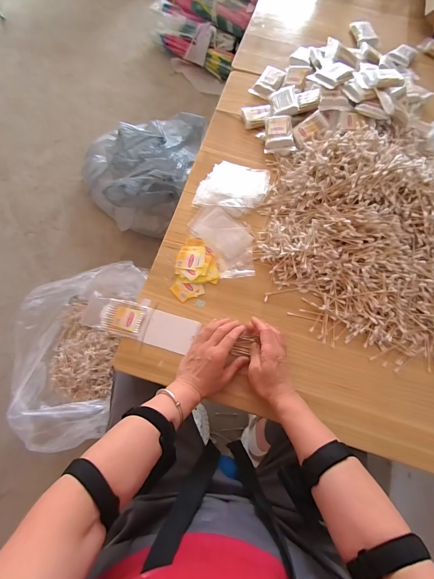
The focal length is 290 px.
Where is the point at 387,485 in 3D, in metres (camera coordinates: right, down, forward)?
(0.468, 0.537, 0.790)

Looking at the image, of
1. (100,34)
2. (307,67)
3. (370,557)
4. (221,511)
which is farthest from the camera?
(100,34)

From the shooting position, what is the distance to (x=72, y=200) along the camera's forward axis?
4.015 feet

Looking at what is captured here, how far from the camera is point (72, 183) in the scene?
126.8 centimetres

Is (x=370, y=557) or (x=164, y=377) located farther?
(x=164, y=377)

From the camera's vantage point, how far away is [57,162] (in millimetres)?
1319

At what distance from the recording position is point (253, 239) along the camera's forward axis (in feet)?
1.844

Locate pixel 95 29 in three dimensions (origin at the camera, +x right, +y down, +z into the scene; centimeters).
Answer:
(-64.6, -138.1, 153.2)

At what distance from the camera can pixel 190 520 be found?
0.355 m

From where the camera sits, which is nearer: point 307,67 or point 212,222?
point 212,222

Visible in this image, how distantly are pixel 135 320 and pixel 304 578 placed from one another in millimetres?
408

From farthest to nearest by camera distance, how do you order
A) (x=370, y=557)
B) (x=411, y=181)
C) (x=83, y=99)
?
(x=83, y=99), (x=411, y=181), (x=370, y=557)

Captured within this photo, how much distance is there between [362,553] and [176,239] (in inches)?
20.32

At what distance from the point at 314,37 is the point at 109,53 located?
4.015 ft

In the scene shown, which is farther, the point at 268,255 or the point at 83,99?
the point at 83,99

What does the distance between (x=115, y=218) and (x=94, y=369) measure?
22.68 inches

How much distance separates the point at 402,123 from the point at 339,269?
12.88 inches

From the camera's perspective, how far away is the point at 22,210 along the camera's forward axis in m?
1.253

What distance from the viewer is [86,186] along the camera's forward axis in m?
1.130

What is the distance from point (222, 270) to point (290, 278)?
12.9 centimetres

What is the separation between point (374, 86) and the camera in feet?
1.850

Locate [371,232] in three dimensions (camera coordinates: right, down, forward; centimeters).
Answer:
(27.5, -10.2, 51.3)

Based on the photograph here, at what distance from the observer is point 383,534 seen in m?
0.278
